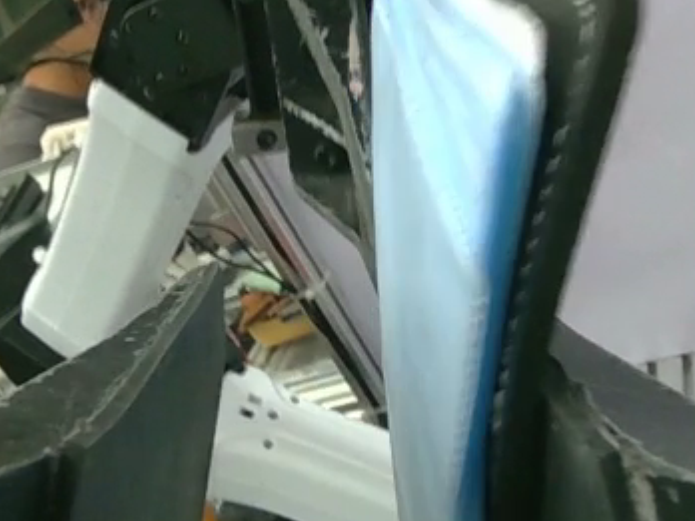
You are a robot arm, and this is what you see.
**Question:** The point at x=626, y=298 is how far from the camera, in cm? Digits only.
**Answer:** 73.2

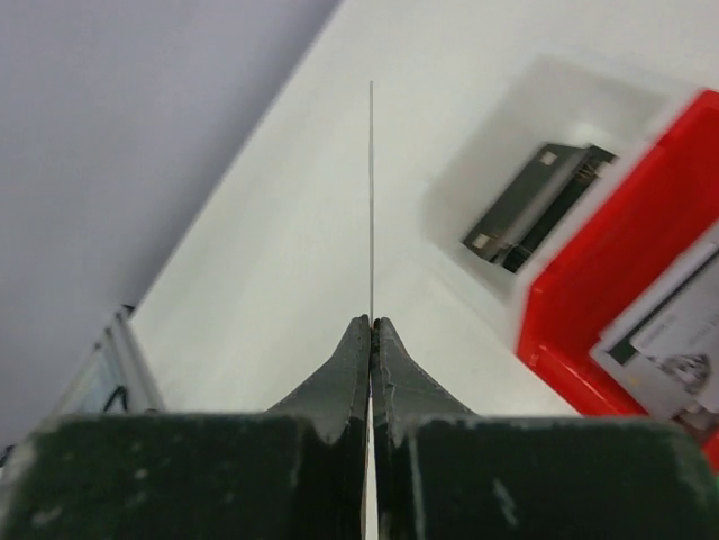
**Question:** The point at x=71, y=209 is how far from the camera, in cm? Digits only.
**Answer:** 64.1

